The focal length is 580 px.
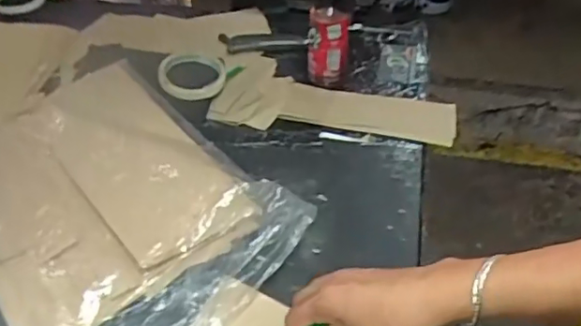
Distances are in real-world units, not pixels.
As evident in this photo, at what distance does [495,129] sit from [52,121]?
5.489 ft

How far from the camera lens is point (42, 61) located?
90.8 cm

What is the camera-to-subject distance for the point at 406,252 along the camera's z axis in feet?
2.08

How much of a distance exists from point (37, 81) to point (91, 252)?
419 millimetres

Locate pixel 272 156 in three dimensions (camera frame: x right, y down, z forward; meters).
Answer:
(-0.023, -0.008, 0.736)

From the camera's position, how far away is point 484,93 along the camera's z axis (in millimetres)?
1924

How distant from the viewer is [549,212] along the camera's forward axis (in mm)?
1885

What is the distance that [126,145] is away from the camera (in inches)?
27.36

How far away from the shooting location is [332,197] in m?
0.69

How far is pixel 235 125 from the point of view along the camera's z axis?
31.69 inches

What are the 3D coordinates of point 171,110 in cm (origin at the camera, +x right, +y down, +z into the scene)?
(-16.0, -7.1, 78.3)

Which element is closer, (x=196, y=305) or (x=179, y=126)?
(x=196, y=305)

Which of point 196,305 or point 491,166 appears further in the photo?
point 491,166

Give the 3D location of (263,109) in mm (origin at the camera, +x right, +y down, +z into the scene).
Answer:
(-38, -76, 819)

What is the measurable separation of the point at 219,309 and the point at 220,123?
1.021ft

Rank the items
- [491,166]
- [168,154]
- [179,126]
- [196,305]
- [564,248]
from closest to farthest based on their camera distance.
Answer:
[564,248]
[196,305]
[168,154]
[179,126]
[491,166]

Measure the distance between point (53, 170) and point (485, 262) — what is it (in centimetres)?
50.8

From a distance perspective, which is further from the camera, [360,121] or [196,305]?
[360,121]

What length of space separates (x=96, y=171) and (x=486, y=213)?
4.811ft

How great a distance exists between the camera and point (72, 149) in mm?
718

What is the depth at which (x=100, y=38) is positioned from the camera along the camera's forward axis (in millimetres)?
1030

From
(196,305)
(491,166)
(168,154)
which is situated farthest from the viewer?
(491,166)

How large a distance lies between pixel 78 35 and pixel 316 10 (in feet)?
1.42
